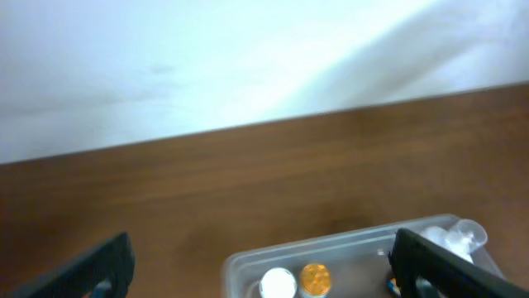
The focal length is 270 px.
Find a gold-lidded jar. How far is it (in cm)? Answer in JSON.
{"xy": [315, 276], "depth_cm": 35.8}
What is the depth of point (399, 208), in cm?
47.1
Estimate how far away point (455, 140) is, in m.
0.558
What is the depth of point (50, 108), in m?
0.497
